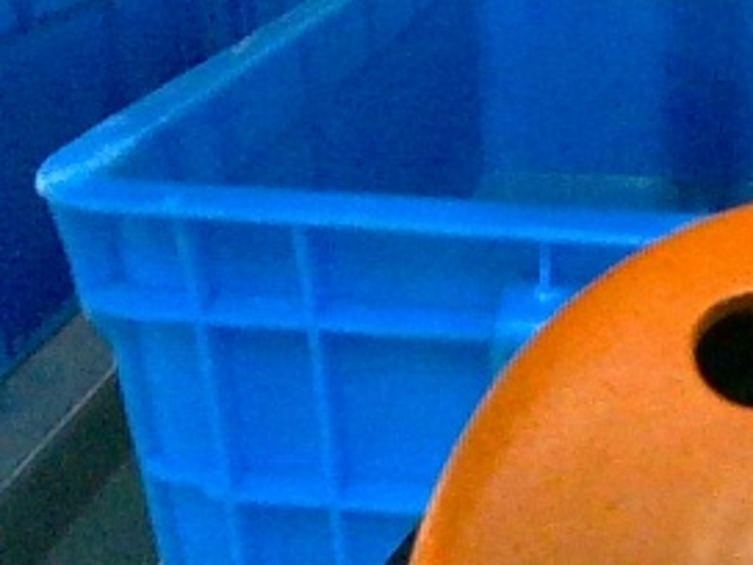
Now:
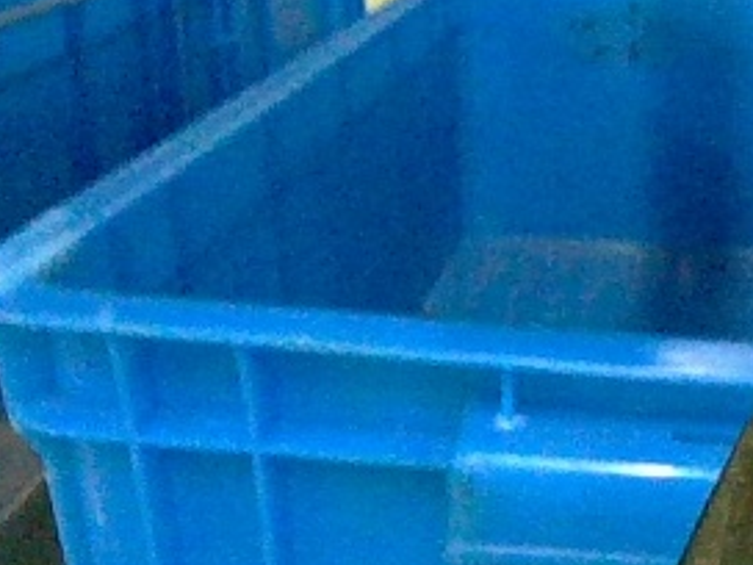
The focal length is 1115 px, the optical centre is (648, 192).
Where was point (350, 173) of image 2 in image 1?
[377, 101]
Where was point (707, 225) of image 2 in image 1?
[720, 158]
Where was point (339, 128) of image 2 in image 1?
[365, 57]
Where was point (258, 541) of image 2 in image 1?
[314, 414]
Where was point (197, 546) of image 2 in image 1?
[258, 421]
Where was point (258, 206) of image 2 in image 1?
[294, 125]
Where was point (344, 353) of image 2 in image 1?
[393, 230]
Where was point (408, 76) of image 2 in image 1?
[428, 11]
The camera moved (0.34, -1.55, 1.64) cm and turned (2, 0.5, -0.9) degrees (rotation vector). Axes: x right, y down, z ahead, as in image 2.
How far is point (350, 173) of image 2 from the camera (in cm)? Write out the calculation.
Match in image 1: (377, 101)
Lens distortion: small
Corrected for the turn = (377, 101) rotated by (-2, -0.5, 0.9) degrees = (368, 136)
Shift in y = 136 - 173 = -37 px
Pixels from centre = 136 - 192 = -56 px
Depth = (focal length × move down - pixels from centre × move ahead) / shift = (1115 × (-1.55) - (-56) × 1.64) / (-37) = (-1728.25 - (-91.84)) / (-37) = -1636.41 / (-37) = 44.2 cm
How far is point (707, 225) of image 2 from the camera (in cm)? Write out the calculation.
Match in image 1: (720, 158)
Lens distortion: small
Corrected for the turn = (720, 158) rotated by (-2, -0.5, 0.9) degrees = (710, 198)
Shift in y = 198 - 225 = -27 px
Pixels from centre = 198 - 192 = 6 px
Depth = (focal length × move down - pixels from centre × move ahead) / shift = (1115 × (-1.55) - 6 × 1.64) / (-27) = (-1728.25 - 9.84) / (-27) = -1738.09 / (-27) = 64.4 cm
